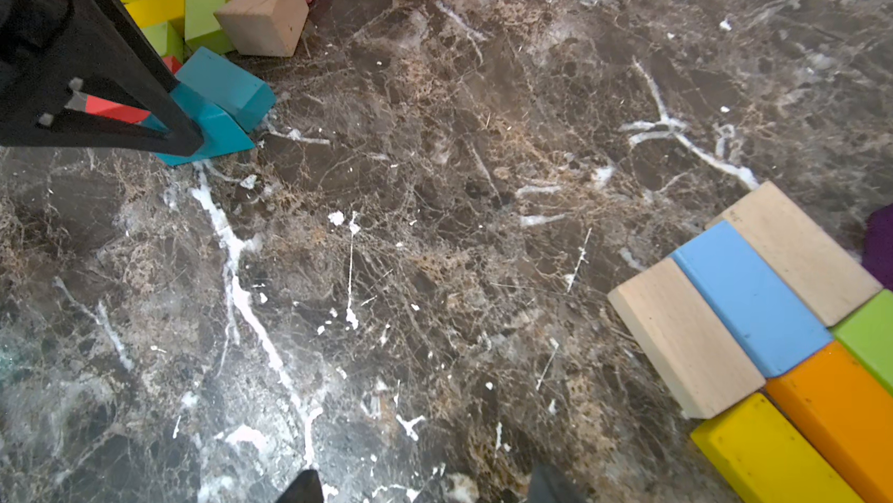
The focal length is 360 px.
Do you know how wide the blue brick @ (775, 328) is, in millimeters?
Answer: Approximately 31 mm.
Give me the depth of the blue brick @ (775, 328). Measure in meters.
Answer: Approximately 0.15 m.
